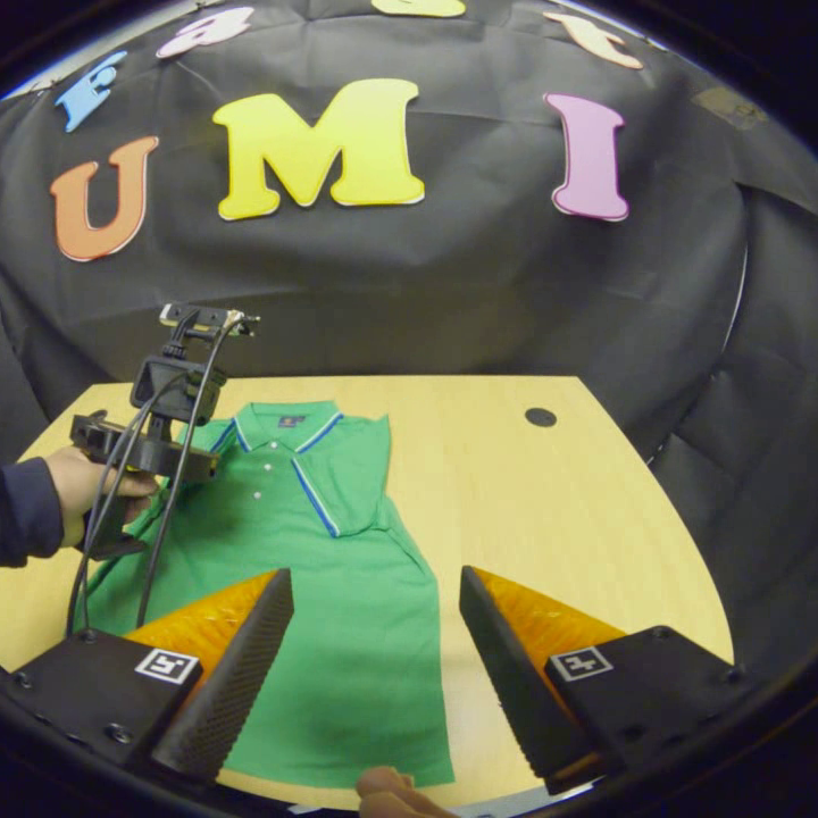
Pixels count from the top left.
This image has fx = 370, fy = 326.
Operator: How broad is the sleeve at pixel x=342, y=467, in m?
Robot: 0.112 m.
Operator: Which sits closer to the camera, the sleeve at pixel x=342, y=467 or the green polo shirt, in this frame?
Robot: The green polo shirt.
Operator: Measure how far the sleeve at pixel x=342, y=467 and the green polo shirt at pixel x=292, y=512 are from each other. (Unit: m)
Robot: 0.101 m.
